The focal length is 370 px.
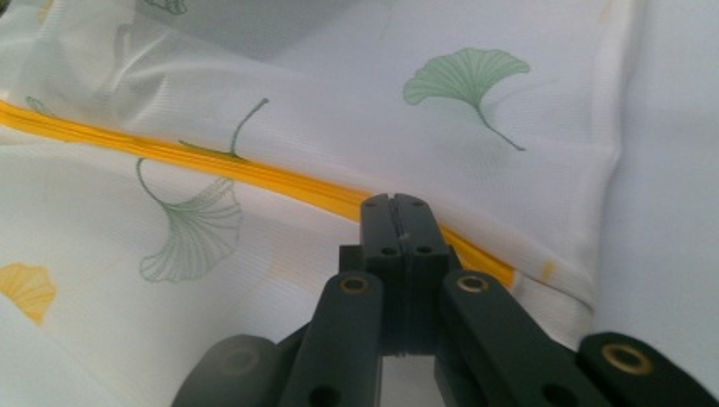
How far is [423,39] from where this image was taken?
0.20 m

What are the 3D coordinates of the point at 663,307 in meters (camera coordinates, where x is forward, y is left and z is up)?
(0.117, -0.098, -0.033)

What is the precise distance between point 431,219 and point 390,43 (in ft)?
0.48

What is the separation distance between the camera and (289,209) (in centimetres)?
15.8

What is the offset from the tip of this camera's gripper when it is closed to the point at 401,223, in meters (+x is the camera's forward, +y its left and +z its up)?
(-0.017, -0.002, 0.001)

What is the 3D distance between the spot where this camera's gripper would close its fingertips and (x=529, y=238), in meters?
0.04

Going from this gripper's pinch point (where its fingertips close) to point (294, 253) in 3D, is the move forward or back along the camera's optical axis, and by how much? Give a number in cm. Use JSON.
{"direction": "forward", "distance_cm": 3.5}

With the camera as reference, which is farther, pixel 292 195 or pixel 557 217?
pixel 292 195

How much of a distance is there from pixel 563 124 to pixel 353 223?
0.323 feet

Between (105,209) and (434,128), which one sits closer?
(434,128)

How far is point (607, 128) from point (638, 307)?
72 millimetres

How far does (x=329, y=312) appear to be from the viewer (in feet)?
0.21

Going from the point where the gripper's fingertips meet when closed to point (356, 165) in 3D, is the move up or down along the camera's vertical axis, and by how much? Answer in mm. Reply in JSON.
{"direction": "up", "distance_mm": 23}

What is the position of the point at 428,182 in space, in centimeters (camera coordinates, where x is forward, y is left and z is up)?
(14.7, -2.7, 0.8)

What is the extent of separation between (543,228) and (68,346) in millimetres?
203

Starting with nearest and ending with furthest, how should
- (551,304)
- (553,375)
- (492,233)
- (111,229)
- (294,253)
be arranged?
(553,375) → (551,304) → (492,233) → (294,253) → (111,229)

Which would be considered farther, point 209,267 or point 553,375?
point 209,267

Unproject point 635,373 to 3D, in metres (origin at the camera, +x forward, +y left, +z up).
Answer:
(0.052, -0.039, -0.024)

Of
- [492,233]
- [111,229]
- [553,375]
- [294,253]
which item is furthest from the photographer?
[111,229]

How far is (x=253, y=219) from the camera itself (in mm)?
162

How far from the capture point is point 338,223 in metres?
0.14

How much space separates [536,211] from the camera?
0.12m

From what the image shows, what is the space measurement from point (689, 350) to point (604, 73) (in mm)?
114

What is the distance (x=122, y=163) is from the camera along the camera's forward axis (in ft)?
0.65

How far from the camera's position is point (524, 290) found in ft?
0.35

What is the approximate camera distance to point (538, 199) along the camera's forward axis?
0.396 feet

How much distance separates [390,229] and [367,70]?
135mm
